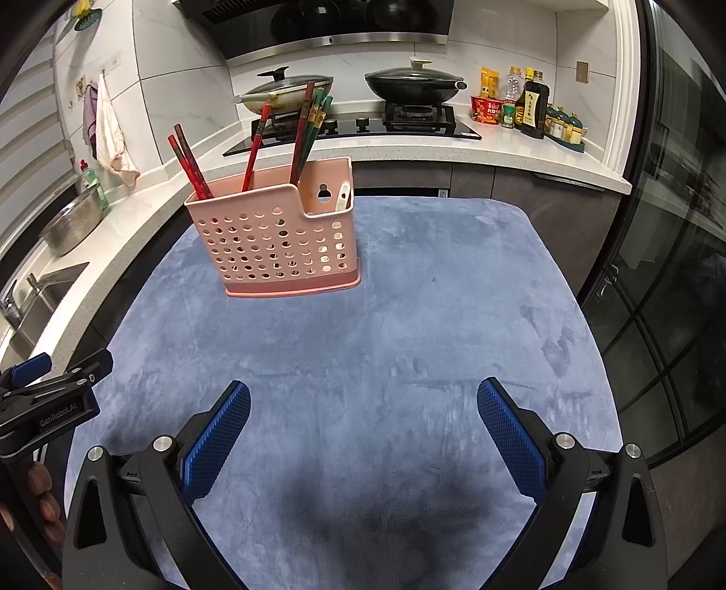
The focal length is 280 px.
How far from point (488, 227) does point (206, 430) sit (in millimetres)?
462

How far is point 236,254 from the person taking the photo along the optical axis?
0.980ft

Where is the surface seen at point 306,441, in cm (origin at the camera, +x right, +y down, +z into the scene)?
(-5.2, 12.1, 22.5)

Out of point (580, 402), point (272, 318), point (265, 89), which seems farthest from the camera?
point (265, 89)

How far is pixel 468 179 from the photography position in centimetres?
64.5

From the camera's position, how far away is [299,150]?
0.821ft

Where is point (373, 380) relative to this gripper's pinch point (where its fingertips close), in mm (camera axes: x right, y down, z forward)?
(7, 35, 133)

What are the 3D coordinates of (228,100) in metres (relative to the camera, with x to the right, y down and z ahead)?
(-0.586, -0.875, 0.861)

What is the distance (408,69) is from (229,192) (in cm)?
77.0

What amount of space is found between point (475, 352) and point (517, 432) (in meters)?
0.213

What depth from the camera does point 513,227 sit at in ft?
1.382

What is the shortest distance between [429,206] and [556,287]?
0.849 ft

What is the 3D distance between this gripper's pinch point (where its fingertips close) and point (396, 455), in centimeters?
12.5

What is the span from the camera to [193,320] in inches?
12.93

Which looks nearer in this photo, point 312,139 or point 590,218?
point 312,139

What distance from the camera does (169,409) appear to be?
0.243 m

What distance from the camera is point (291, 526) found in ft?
0.566

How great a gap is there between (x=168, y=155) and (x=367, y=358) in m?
0.853

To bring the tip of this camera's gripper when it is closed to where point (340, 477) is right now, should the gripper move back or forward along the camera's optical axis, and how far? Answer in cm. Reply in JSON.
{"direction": "forward", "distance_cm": 7.4}

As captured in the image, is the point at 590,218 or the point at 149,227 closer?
the point at 149,227

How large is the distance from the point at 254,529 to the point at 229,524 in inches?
0.99

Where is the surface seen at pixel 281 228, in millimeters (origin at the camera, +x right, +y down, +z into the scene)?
(-86, -79, 275)

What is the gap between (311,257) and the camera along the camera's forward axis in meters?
0.307

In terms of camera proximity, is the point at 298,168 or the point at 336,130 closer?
the point at 298,168

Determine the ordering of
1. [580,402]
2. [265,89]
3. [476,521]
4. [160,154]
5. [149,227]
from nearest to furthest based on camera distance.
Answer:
[476,521]
[580,402]
[149,227]
[160,154]
[265,89]

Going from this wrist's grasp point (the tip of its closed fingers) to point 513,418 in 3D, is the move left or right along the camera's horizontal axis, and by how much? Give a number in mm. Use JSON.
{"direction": "right", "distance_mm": 46}

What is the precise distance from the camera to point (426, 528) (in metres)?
0.166
